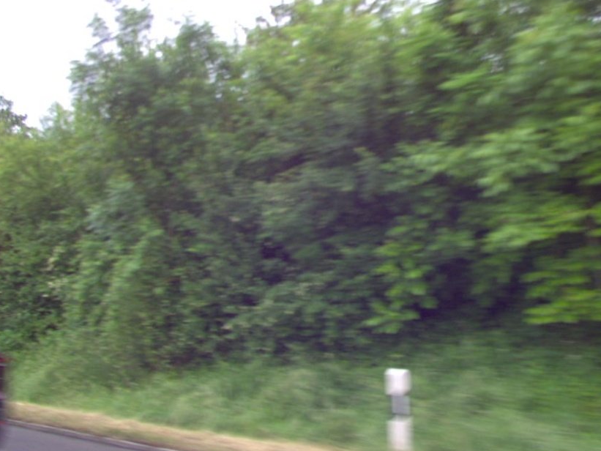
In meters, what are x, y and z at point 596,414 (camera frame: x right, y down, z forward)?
(3.73, 2.32, 9.12)

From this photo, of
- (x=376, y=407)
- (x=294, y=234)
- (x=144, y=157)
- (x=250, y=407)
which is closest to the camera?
(x=376, y=407)

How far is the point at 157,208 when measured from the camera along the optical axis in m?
15.4

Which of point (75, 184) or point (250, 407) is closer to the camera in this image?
point (250, 407)

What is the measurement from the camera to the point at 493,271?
1150 cm

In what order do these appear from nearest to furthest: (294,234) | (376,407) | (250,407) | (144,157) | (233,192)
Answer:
(376,407)
(250,407)
(294,234)
(233,192)
(144,157)

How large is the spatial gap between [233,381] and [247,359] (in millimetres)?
1282

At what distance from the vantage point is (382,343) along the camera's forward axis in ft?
40.9

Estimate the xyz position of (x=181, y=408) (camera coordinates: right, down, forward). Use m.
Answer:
(-1.83, 2.71, 10.96)

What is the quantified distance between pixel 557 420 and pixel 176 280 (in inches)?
327

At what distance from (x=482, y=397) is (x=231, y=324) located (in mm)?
5750

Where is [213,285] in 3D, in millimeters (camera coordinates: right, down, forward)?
(-1664, 1104, 13845)

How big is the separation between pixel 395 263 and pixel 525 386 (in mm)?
2826

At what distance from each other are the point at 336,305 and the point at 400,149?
2760mm

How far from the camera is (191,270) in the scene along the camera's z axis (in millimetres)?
13653

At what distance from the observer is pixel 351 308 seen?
13.0m

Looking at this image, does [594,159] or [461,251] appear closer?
[594,159]

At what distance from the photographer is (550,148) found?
981cm

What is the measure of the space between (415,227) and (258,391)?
12.4ft

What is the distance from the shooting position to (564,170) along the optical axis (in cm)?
1099

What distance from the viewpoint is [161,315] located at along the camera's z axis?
14.0 metres

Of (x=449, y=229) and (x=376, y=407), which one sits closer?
(x=376, y=407)

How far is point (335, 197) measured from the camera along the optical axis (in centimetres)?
1245
